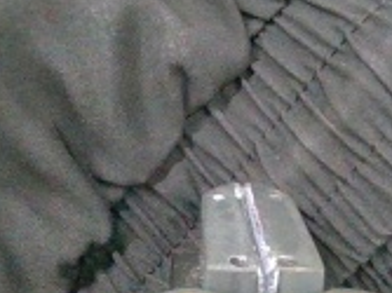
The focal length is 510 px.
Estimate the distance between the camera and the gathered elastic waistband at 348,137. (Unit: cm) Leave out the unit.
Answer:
9.4
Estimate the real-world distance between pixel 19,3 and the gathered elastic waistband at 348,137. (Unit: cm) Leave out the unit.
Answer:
6.8
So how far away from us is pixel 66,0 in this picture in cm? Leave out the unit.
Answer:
10.4
